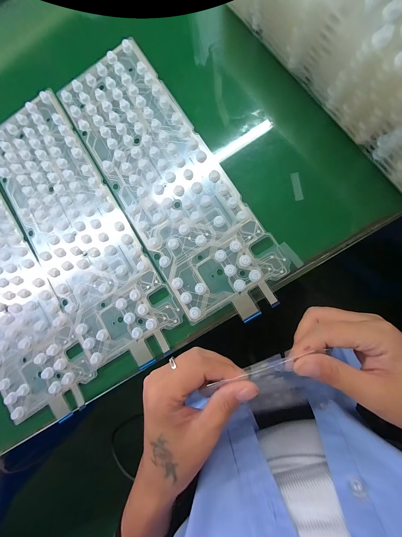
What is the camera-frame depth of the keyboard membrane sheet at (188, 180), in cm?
22.9
